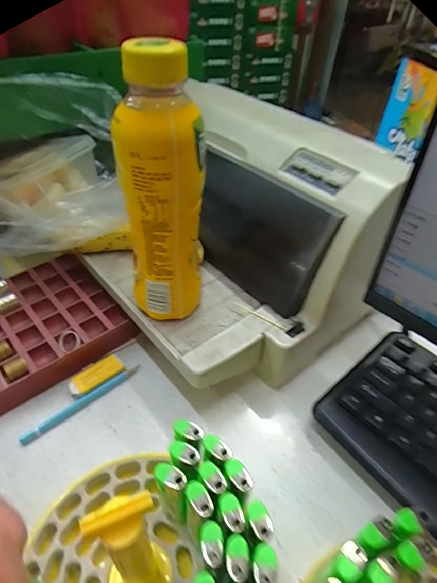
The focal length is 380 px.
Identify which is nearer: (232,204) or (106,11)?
(232,204)

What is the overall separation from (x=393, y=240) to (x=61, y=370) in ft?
1.020

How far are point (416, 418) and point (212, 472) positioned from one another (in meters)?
0.194

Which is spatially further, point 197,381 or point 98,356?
point 98,356

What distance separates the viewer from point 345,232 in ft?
1.062

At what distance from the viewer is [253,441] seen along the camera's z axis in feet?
1.078

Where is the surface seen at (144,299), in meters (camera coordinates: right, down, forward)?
(-0.067, 0.007, 0.345)

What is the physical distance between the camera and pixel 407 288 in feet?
0.996

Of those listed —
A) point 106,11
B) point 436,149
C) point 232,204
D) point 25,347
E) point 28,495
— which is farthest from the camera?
point 106,11

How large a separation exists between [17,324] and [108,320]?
0.089m

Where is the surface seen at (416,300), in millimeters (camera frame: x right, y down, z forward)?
(156, 7, 302)

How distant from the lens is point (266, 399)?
14.06 inches

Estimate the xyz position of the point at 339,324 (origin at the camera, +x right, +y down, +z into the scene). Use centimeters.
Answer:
(12.3, 3.4, 38.9)

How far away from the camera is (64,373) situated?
360 millimetres

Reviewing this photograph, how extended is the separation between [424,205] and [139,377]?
0.922ft

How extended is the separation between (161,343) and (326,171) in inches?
8.59

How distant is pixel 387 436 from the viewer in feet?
1.005

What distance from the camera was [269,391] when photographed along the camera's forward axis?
362 mm

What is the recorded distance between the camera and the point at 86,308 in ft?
1.288

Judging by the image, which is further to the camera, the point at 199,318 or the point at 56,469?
the point at 199,318

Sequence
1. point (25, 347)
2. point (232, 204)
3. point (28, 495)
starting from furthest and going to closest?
point (232, 204)
point (25, 347)
point (28, 495)

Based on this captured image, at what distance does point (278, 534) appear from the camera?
0.920 ft

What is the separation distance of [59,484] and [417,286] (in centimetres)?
32.0
